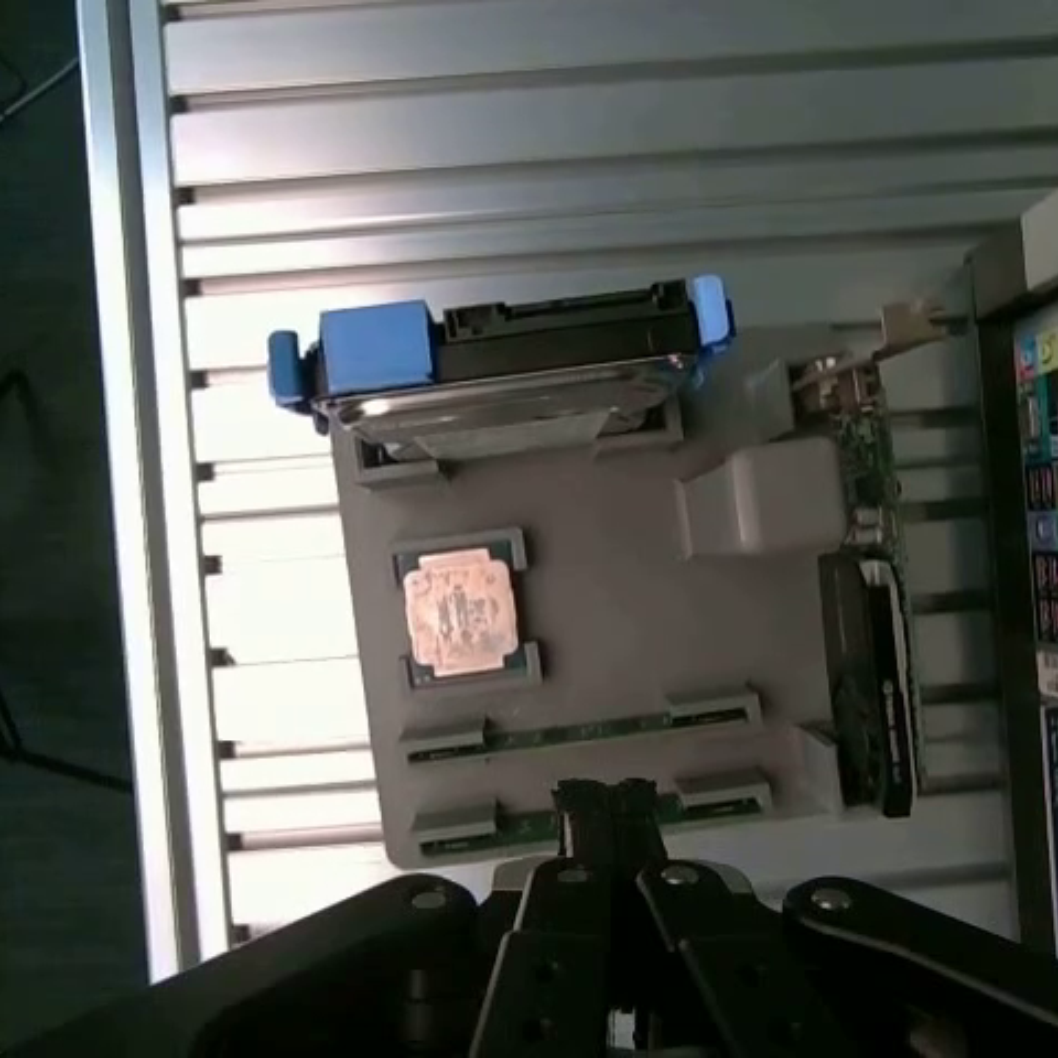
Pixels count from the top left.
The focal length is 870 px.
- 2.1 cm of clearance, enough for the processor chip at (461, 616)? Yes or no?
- No
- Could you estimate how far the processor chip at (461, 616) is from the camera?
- 34.9 cm
